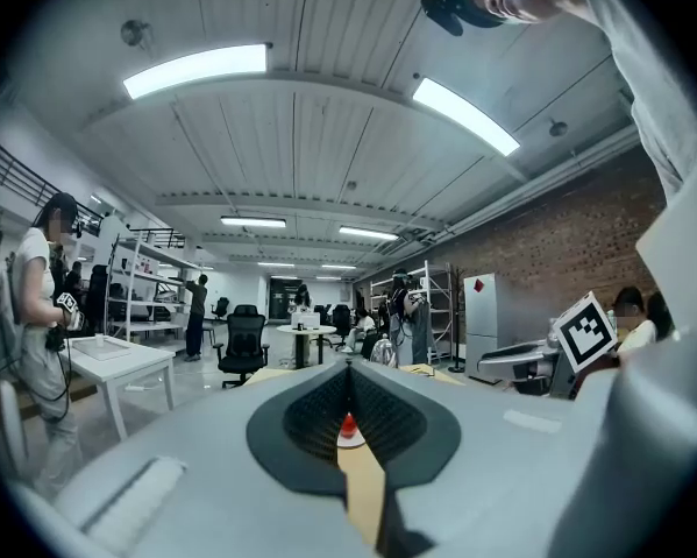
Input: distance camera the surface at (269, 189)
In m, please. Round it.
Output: 2.40 m
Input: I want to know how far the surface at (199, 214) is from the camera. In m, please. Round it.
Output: 2.86 m
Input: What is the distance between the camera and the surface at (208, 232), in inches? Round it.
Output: 145 in
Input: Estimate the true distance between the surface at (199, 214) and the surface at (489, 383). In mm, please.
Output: 5790 mm
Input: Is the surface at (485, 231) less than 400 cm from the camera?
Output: yes
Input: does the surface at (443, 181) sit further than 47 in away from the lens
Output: yes
